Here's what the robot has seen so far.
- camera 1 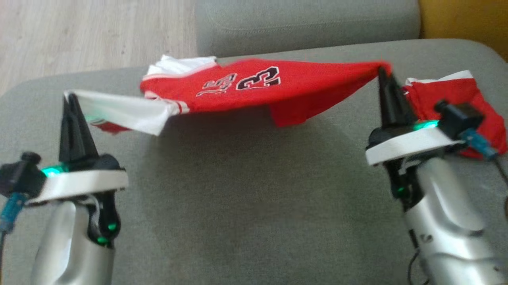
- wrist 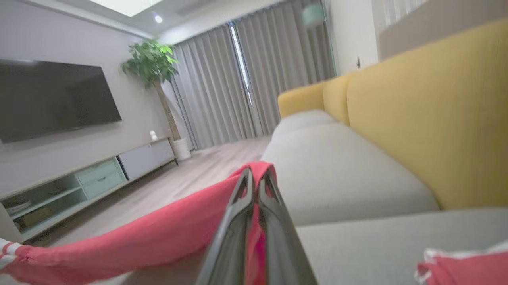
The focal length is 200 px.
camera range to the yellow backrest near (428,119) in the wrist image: 1.6 ft
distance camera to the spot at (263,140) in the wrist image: 10.6 ft
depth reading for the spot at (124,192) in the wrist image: 7.8 ft
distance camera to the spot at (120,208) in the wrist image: 6.2 ft
